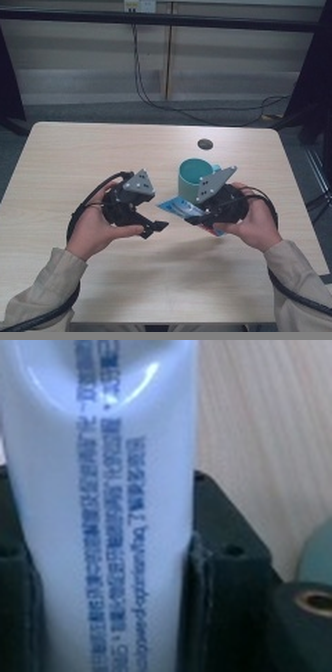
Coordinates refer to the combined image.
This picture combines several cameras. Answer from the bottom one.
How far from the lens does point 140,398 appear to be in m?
0.070

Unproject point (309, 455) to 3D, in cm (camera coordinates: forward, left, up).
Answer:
(25.1, -5.5, 2.0)

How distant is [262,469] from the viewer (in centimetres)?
24.2

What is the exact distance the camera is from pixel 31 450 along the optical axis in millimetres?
72

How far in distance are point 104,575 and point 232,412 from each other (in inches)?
6.99

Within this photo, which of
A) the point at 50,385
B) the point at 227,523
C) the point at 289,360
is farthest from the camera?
the point at 289,360

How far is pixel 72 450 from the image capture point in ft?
0.233

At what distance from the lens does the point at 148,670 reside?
0.085 meters

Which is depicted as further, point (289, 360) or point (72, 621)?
point (289, 360)

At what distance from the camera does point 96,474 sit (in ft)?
0.237

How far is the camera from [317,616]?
75 mm

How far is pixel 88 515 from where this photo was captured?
0.074m

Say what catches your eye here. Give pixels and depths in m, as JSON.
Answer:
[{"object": "blue-and-white tube", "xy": [96, 463], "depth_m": 0.072}]

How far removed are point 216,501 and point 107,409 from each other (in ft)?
0.103

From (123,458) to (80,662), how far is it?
30 mm

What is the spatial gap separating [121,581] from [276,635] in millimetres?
20

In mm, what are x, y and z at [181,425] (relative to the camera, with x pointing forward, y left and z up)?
(75, -2, 10)

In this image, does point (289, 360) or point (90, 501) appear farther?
point (289, 360)
